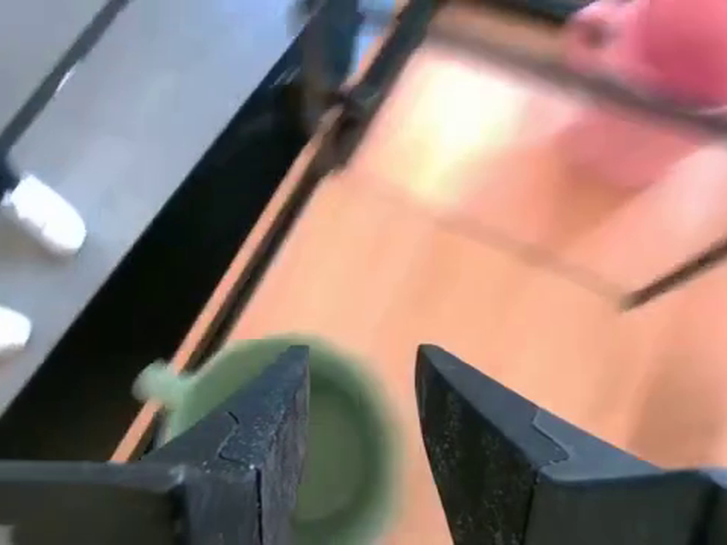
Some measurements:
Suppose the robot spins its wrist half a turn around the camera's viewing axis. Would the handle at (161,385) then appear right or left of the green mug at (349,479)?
Right.
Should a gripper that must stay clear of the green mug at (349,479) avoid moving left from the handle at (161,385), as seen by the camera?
No.
